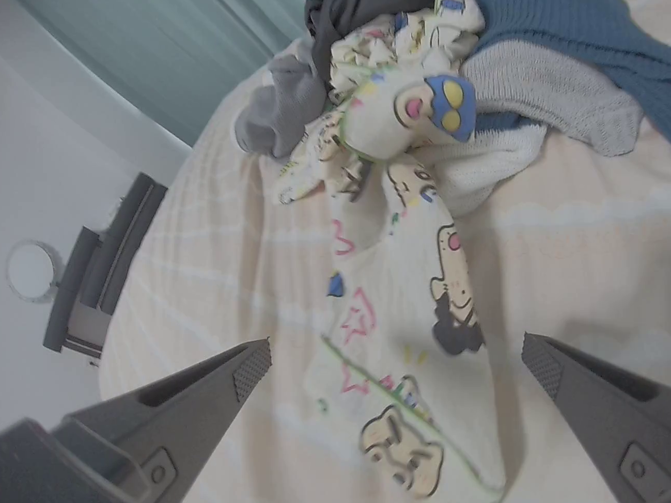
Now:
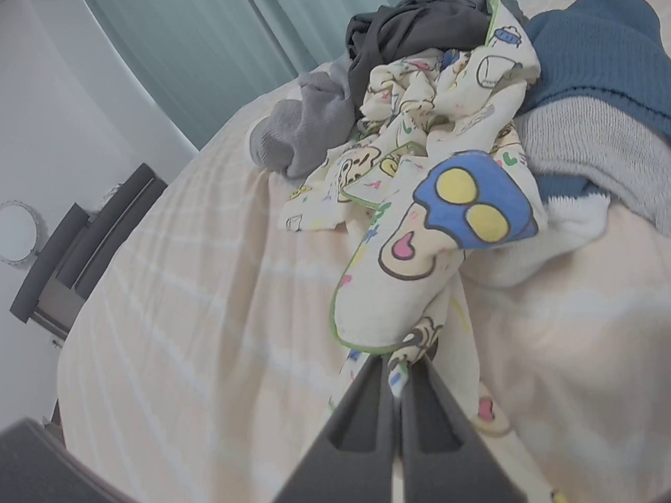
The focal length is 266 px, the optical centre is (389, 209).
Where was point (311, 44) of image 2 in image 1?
[285, 27]
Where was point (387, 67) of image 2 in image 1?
[345, 41]
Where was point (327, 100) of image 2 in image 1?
[297, 80]
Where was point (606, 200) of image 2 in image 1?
[540, 129]
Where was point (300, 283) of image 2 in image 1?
[296, 245]
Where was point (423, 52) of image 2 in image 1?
[375, 20]
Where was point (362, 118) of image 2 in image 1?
[333, 90]
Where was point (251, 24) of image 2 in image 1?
[219, 17]
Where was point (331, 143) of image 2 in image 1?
[307, 119]
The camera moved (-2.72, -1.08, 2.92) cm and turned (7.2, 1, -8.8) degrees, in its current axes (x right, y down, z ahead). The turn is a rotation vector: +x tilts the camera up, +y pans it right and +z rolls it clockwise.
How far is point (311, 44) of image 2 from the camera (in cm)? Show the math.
Match in image 1: (285, 27)
Lens distortion: too large to triangulate
Depth by eye ≈ 124.2 cm
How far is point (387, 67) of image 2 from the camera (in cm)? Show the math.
Match in image 1: (345, 41)
Lens distortion: too large to triangulate
Depth by eye ≈ 24.7 cm
